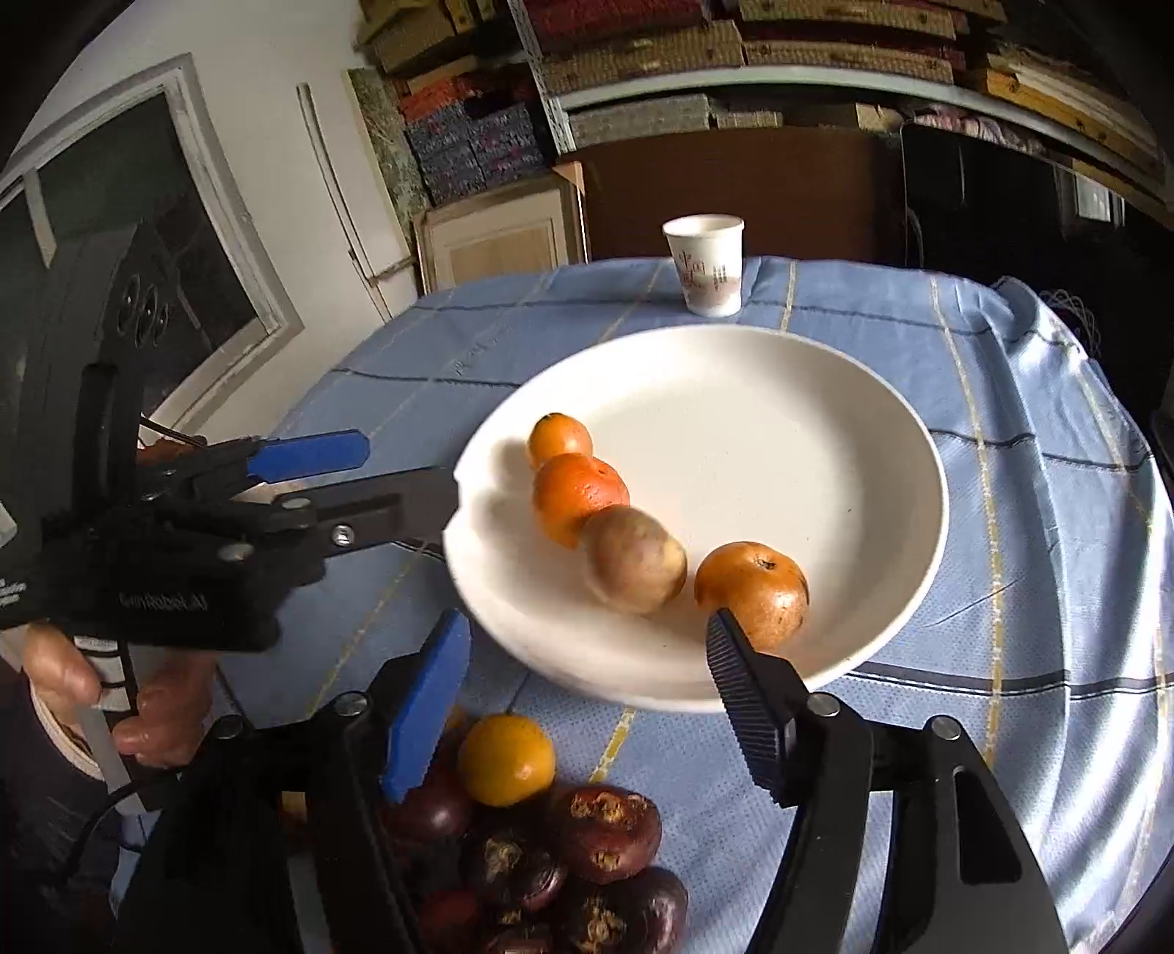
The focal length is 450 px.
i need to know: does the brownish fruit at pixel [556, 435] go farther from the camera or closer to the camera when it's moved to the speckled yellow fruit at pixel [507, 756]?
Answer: closer
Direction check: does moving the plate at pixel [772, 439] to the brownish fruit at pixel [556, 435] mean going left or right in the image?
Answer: left
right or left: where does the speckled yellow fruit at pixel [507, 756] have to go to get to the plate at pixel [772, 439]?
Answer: right
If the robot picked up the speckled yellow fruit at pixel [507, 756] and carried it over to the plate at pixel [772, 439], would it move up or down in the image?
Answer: up
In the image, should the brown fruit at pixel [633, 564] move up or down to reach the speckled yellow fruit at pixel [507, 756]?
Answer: down
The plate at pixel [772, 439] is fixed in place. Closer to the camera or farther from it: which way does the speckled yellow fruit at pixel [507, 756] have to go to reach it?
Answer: farther
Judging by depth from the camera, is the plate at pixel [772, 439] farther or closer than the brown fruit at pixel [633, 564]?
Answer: farther
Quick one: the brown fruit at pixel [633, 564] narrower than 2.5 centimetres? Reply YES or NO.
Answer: NO
